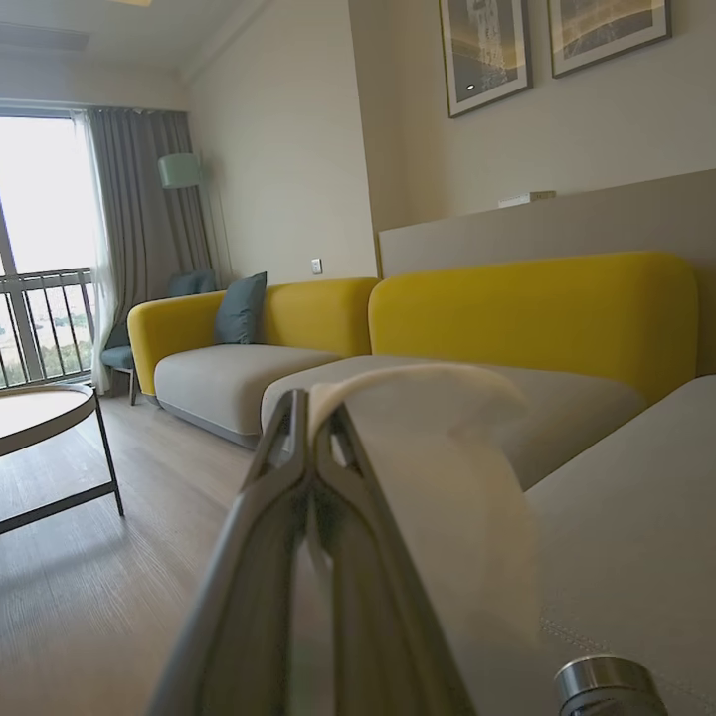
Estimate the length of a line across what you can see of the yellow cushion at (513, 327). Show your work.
Real size ≈ 108.6 cm
Edge pixels: (370, 327), (696, 327)
Size in pixels = 696 − 370 = 326 px
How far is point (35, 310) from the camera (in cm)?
318.2
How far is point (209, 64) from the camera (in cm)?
317.6
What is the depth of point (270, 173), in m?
2.888
